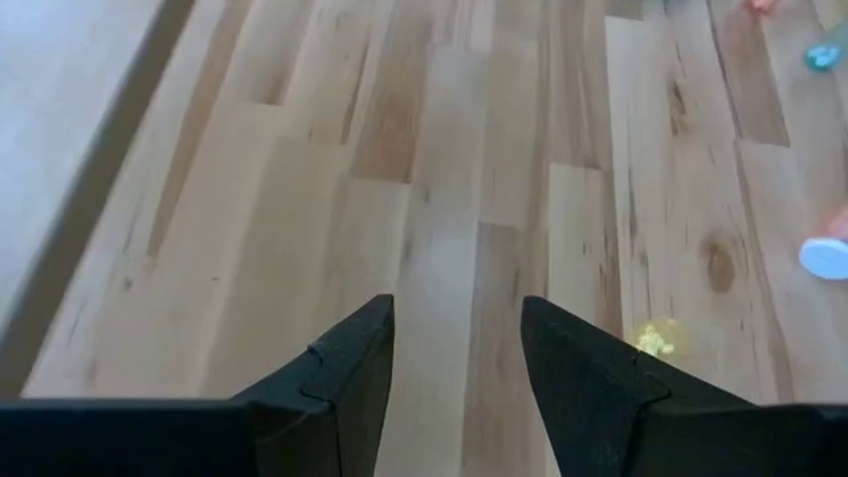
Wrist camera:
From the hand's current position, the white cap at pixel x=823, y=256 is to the right.
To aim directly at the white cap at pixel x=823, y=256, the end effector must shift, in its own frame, down.
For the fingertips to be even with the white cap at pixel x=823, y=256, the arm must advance 0.142 metres.
